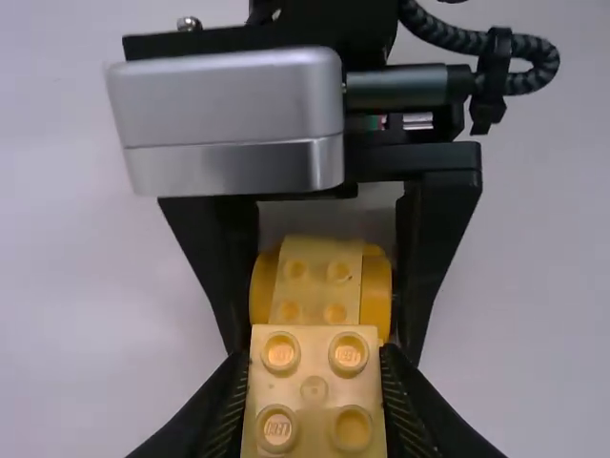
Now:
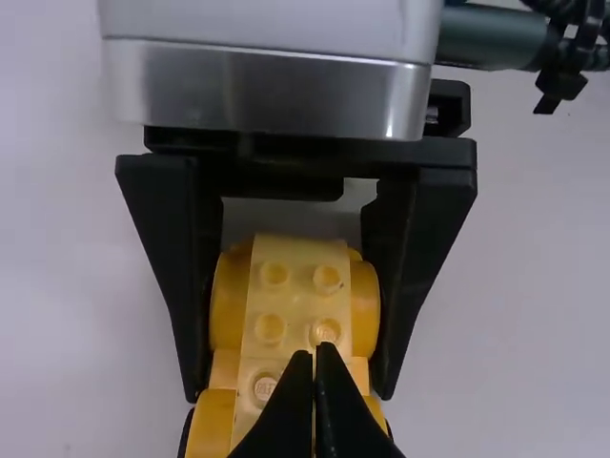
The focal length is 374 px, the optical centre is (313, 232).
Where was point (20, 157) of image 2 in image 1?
[129, 187]
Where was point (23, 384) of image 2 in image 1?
[156, 355]
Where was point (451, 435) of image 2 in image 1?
[503, 384]
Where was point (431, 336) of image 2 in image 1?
[479, 300]
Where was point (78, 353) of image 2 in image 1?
[190, 332]
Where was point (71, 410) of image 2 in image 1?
[191, 373]
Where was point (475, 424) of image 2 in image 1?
[526, 374]
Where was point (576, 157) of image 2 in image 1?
out of view
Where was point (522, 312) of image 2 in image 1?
[572, 271]
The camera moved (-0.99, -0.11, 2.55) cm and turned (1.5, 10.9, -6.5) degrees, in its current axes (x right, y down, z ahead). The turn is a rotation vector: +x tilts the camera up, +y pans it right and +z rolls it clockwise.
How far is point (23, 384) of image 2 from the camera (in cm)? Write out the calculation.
Same point in image 1: (156, 355)
Lens distortion: small
Corrected for the turn = (156, 355) rotated by (-1.5, -10.9, 6.5) degrees = (46, 355)
Shift in y = 355 − 384 = -29 px
Pixels from centre = 355 − 232 = 123 px
Depth = (focal length × move down − pixels from centre × move ahead) ÷ shift = (374 × (-0.11) − 123 × 2.55) ÷ (-29) = (-41.14 − 313.65) ÷ (-29) = -354.79 ÷ (-29) = 12.2 cm
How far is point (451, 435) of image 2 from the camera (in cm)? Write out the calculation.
Same point in image 1: (503, 384)
Lens distortion: small
Corrected for the turn = (503, 384) rotated by (-1.5, -10.9, 6.5) degrees = (405, 400)
Shift in x = 405 − 451 = -46 px
Pixels from centre = 405 − 313 = 92 px
Depth = (focal length × move right − pixels from centre × move ahead) ÷ shift = (374 × (-0.99) − 92 × 2.55) ÷ (-46) = (-370.26 − 234.6) ÷ (-46) = -604.86 ÷ (-46) = 13.1 cm
